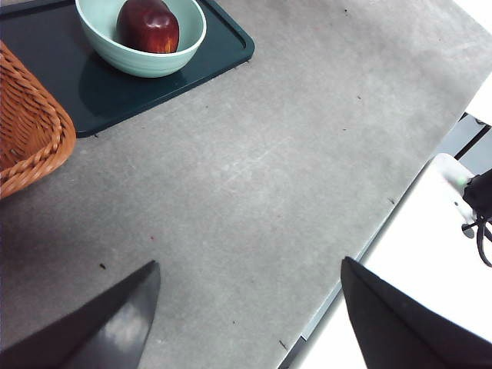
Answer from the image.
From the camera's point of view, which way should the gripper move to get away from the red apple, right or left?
Right.
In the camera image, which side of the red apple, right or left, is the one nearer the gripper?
Right.
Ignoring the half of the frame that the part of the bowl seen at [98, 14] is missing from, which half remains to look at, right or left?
Left.
